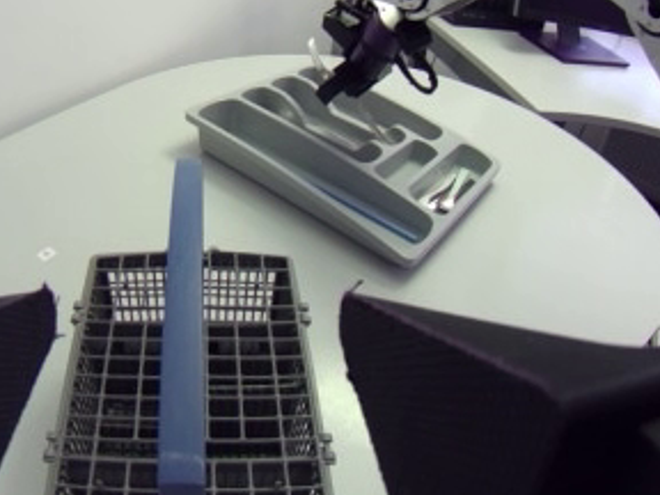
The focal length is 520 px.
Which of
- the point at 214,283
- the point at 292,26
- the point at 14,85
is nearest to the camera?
the point at 214,283

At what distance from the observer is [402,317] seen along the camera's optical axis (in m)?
0.080

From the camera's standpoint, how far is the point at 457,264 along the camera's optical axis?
1.948ft

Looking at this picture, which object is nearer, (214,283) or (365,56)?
(214,283)

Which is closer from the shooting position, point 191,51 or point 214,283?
point 214,283

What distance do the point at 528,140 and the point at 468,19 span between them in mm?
656

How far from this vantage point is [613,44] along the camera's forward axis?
1557 millimetres

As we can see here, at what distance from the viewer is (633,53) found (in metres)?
1.536

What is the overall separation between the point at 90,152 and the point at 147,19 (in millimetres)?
319

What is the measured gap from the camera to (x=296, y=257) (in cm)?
56.1

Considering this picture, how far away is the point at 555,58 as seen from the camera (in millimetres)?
1278

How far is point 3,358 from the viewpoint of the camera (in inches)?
2.91

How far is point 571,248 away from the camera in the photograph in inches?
25.42

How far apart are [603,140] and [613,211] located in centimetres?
156.4

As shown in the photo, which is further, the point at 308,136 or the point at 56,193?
the point at 308,136

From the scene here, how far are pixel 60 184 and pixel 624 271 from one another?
0.750 m

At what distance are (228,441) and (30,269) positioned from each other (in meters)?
0.341

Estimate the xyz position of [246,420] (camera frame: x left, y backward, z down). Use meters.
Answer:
(0.043, -0.277, 0.097)

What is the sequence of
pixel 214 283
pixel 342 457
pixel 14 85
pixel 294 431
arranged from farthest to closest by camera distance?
pixel 14 85
pixel 342 457
pixel 214 283
pixel 294 431

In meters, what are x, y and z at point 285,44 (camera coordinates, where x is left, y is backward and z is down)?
(0.102, -1.235, -0.508)

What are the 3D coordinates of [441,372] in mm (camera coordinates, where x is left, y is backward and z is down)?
(-15, -67, 17)

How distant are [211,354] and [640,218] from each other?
713 mm

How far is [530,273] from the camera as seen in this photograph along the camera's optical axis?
0.599 m
